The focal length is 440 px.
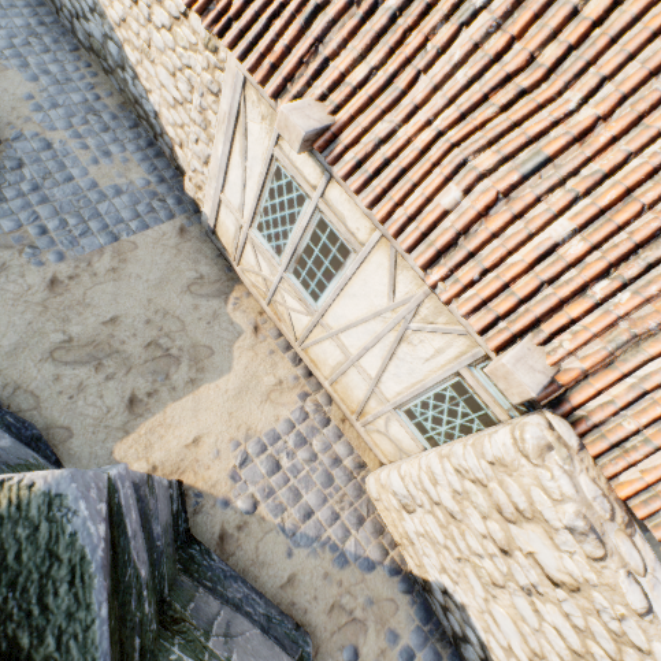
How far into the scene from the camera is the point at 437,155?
3.90m

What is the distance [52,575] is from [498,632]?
4401 millimetres

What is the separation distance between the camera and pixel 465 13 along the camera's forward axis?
3828mm

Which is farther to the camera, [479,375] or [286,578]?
[286,578]

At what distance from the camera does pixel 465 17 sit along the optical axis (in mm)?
3822

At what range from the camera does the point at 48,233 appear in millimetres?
5918

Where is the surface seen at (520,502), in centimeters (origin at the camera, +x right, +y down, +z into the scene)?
(157, 145, 381)

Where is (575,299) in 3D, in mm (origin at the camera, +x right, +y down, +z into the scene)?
(1976, -256, 3736)

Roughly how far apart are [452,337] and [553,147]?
177 centimetres

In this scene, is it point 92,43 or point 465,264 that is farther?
point 92,43

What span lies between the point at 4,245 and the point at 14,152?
171 centimetres

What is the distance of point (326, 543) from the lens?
551cm

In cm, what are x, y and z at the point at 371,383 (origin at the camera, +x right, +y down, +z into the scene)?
(49, 67, 552)

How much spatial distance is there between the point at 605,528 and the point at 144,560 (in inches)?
134

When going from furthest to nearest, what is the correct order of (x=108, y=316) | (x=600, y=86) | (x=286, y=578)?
(x=108, y=316) → (x=286, y=578) → (x=600, y=86)

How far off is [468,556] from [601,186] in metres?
3.70

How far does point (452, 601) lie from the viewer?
206 inches

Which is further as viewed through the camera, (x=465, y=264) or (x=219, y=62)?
(x=219, y=62)

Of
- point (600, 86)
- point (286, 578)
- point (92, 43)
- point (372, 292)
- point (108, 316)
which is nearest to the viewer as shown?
point (600, 86)

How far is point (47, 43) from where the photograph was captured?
741 centimetres

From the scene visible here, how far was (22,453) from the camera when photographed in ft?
13.4

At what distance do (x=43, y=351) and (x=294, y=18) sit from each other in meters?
4.74

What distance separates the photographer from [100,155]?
6.79m
